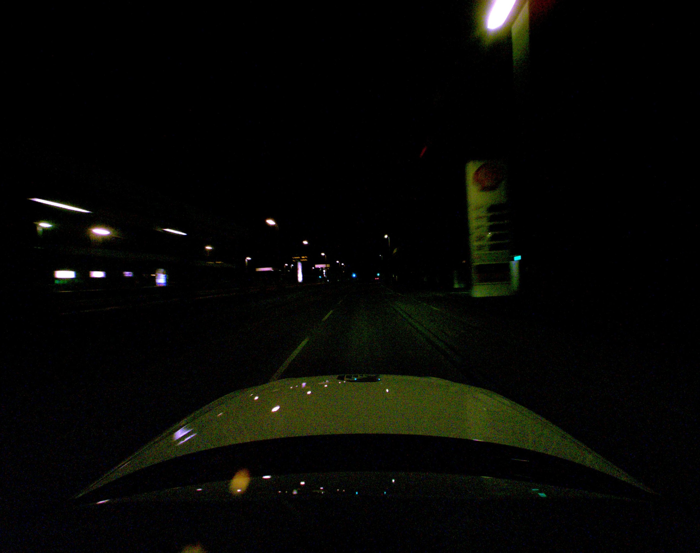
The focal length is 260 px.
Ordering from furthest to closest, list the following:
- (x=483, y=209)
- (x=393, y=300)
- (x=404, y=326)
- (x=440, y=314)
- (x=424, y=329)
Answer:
(x=393, y=300)
(x=483, y=209)
(x=440, y=314)
(x=404, y=326)
(x=424, y=329)

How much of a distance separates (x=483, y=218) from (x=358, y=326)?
733cm

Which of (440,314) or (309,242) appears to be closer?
(440,314)

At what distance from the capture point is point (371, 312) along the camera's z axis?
446 inches

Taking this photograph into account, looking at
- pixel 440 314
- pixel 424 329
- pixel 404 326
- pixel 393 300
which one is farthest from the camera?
pixel 393 300

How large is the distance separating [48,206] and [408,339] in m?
7.11

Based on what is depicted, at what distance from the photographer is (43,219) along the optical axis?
423 centimetres

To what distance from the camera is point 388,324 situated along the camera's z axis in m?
8.26

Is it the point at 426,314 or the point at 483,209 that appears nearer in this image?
the point at 426,314

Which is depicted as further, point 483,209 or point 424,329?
point 483,209

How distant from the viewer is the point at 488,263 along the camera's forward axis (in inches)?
440

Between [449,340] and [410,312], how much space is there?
14.0 ft

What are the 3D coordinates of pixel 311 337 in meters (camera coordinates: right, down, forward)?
(-1.13, 1.61, 6.84)

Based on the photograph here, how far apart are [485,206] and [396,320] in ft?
21.1

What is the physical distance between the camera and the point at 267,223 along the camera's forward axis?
52.4 feet

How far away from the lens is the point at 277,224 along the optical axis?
53.1ft

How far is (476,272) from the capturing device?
1120 centimetres

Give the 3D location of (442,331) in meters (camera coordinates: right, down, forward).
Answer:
(2.15, 1.36, 6.41)

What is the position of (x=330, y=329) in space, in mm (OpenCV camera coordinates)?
(-747, 1617, 7878)

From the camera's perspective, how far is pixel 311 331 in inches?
297

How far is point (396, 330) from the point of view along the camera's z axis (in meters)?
7.38

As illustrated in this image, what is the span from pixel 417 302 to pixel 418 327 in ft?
19.6

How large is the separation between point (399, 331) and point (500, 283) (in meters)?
6.45
